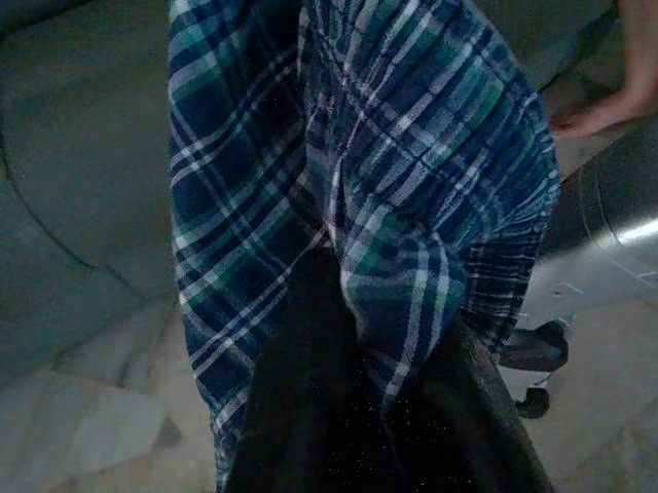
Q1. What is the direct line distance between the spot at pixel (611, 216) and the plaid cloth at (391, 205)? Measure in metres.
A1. Straight line: 0.249 m.

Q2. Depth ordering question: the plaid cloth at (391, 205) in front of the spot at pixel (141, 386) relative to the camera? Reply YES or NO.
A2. YES.

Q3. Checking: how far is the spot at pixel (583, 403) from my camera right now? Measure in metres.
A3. The depth is 0.697 m.

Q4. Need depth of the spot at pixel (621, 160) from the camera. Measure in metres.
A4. It's about 0.254 m away.

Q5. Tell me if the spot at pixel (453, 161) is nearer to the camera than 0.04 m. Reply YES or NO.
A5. NO.

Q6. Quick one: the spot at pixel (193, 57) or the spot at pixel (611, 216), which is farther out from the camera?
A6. My answer is the spot at pixel (611, 216).

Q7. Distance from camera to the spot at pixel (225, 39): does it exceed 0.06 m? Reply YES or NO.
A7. YES.

